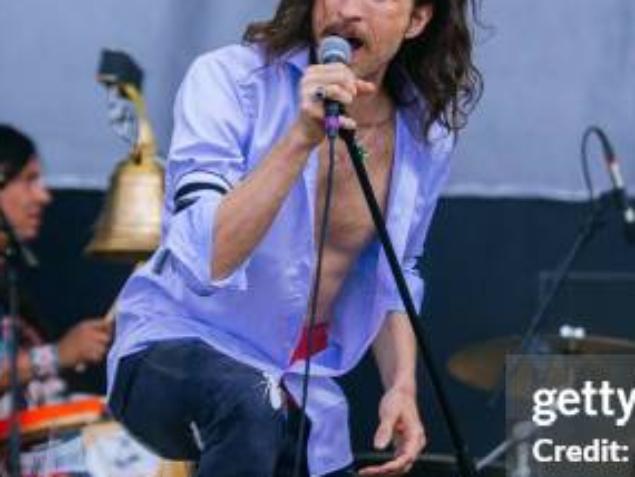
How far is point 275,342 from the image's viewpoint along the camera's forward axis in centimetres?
814

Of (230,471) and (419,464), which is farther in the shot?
(419,464)

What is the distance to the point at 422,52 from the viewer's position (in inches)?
343

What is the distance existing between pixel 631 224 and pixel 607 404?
742 mm

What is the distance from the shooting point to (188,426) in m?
7.96

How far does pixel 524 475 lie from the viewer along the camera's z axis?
12.5 meters

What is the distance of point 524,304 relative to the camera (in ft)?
42.9

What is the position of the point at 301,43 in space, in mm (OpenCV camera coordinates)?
(-28, -355, 8321)

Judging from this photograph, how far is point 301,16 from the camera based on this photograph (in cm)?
835

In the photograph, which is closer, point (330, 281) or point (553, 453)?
point (330, 281)

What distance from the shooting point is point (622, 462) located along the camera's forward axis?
491 inches

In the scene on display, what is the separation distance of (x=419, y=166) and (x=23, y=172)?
3.81 m

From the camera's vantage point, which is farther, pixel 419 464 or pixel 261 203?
pixel 419 464

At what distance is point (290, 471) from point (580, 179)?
3.99 m

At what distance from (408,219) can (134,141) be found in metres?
3.35

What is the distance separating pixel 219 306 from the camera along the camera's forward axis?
808 cm

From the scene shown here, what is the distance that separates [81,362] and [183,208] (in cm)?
463

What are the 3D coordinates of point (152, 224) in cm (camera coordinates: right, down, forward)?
(-42, -4, 1174)

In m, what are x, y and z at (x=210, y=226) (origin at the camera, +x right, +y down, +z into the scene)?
(-0.18, -0.02, 7.68)

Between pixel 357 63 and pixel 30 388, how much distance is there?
464cm

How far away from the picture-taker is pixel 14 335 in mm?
11136
